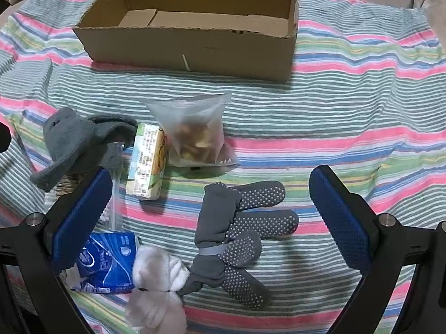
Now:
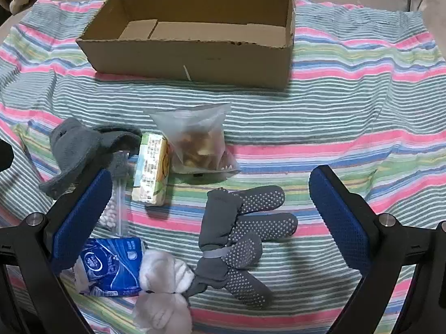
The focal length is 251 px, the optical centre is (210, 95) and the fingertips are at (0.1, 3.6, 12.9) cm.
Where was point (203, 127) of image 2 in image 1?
[201, 118]
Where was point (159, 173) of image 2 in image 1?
[155, 166]
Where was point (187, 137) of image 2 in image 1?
[185, 128]
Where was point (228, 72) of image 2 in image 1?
[228, 62]
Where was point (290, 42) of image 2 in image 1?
[293, 31]
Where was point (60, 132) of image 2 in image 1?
[53, 122]
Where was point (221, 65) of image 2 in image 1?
[222, 55]
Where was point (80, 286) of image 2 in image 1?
[71, 281]
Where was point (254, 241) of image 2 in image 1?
[254, 239]
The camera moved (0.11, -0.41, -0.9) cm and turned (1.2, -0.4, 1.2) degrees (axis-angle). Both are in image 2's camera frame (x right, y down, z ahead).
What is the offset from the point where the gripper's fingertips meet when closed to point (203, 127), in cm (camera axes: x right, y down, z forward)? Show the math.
Match in image 1: (201, 118)
Lens distortion: small
With the camera's turn undone = (201, 118) rotated by (-1.2, 0.4, -1.2) degrees = (203, 123)
Disparity in y = 123 - 127 = -4 px, too small to triangulate
Estimated depth: about 20.9 cm
Right of the camera = (x - centre x) * depth / focal length = (203 - 210) * 20.9 / 251 = -0.6 cm
Down from the camera = (y - centre y) * depth / focal length = (127 - 95) * 20.9 / 251 = 2.7 cm
From the fingertips = (right, down, depth) - fingertips = (-0.6, 2.7, 20.9) - (0.1, 3.6, 12.9) = (-0.7, -0.9, 8.0) cm
Is that point where the fingertips would close? no
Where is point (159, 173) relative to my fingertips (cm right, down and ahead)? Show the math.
Match in image 1: (155, 166)
Lens distortion: small
With the camera's turn undone = (155, 166) rotated by (-1.2, 0.4, -1.2) degrees = (158, 173)
Disparity in x = 158 - 159 = -1 px, too small to triangulate
Estimated depth: about 21.1 cm
Right of the camera: about -4.5 cm
Down from the camera: about 6.9 cm
From the fingertips = (right, down, depth) - fingertips = (-4.5, 6.9, 21.1) - (0.1, 3.6, 12.9) = (-4.6, 3.3, 8.2) cm
Is that point where the fingertips would close? no
